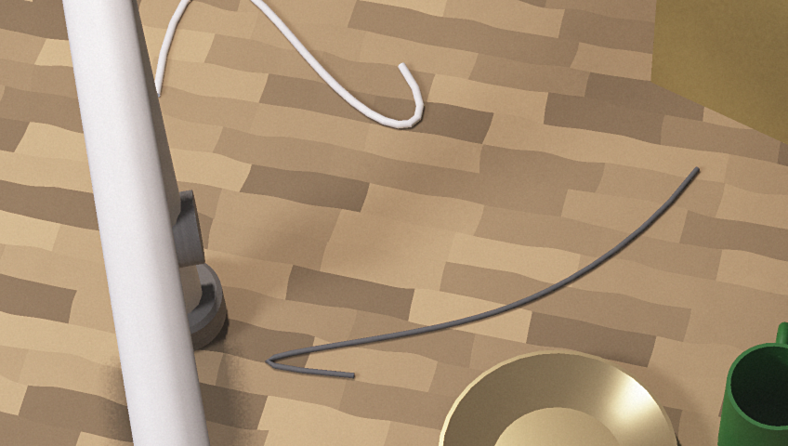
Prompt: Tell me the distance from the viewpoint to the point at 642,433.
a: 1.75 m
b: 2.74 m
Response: a

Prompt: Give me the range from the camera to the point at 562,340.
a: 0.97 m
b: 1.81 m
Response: b

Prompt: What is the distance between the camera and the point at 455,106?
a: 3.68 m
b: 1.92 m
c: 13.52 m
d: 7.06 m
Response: b

